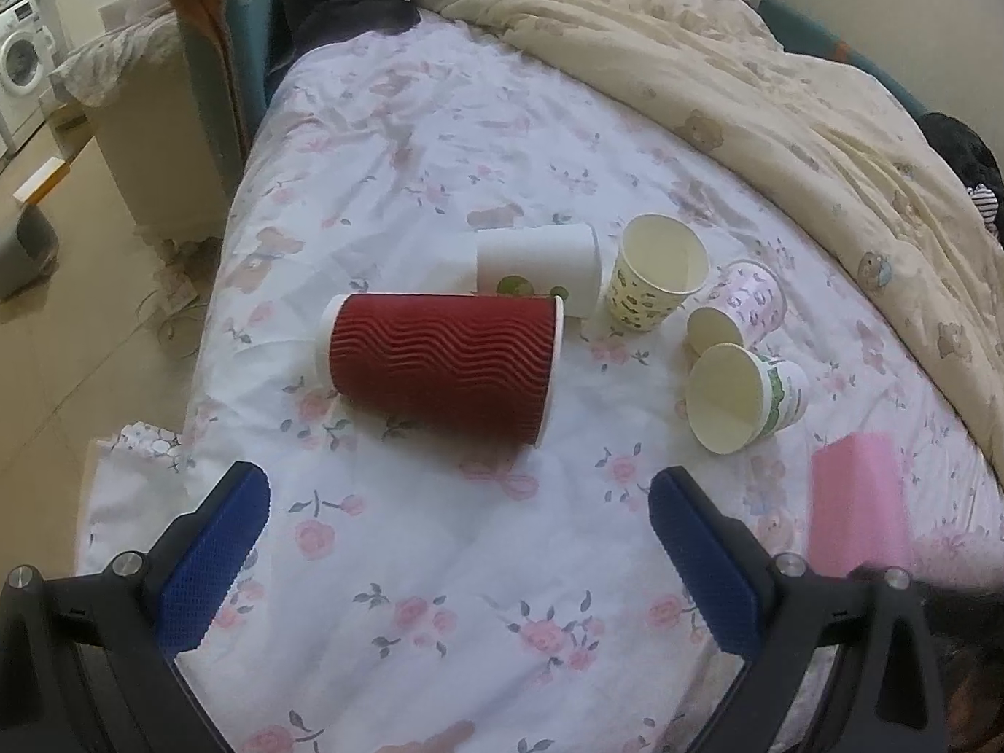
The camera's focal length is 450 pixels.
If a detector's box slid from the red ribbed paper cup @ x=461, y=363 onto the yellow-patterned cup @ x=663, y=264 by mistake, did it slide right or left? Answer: right
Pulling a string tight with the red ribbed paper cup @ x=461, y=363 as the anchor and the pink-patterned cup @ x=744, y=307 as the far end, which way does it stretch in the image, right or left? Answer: right
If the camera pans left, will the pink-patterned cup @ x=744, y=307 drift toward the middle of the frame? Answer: no
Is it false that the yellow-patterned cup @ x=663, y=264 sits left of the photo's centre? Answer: yes
